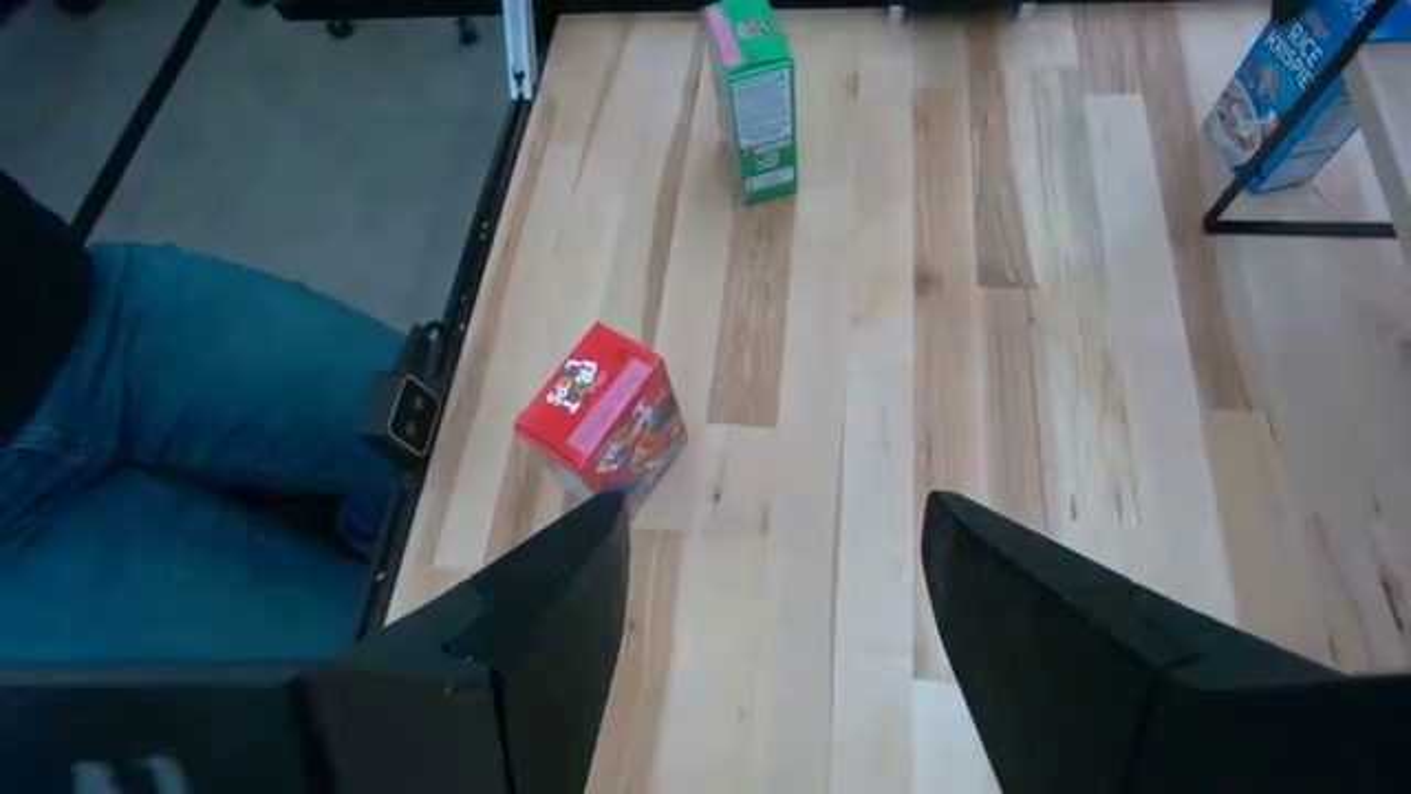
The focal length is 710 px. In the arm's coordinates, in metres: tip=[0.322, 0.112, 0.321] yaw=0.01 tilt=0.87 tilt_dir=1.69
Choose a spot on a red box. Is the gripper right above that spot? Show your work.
Red box: at (600, 420)
Spot straight below the gripper: (808, 720)
Gap right in the image ≈ -0.093 m
Gap up in the image ≈ 0.127 m
Image right, in the arm's axes = (cos(yaw), sin(yaw)) = (cos(0.01), sin(0.01)) = (1.000, 0.010)
Image up, in the arm's axes = (-sin(yaw), cos(yaw)) = (-0.010, 1.000)
Move = gap right · image right + gap up · image up = -0.093 · (1.000, 0.010) + 0.127 · (-0.010, 1.000) = (-0.094, 0.126) m
Target = tip + move = (0.322, 0.112) + (-0.094, 0.126) = (0.228, 0.238) m
Distance to move = √((-0.094)² + 0.126²) = 0.157 m
Lined up (within 0.02 m)? 0.157 ≥ 0.02, so no
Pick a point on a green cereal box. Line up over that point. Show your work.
Green cereal box: at (752, 56)
Spot straight below the gripper: (808, 720)
Gap right in the image ≈ -0.009 m
Gap up in the image ≈ 0.372 m
Image right, in the arm's axes = (cos(yaw), sin(yaw)) = (cos(0.01), sin(0.01)) = (1.000, 0.010)
Image up, in the arm's axes = (-sin(yaw), cos(yaw)) = (-0.010, 1.000)
Move = gap right · image right + gap up · image up = -0.009 · (1.000, 0.010) + 0.372 · (-0.010, 1.000) = (-0.013, 0.372) m
Target = tip + move = (0.322, 0.112) + (-0.013, 0.372) = (0.309, 0.484) m
Distance to move = √((-0.013)² + 0.372²) = 0.372 m
Lined up before the move (within 0.02 m)? 0.372 ≥ 0.02, so no
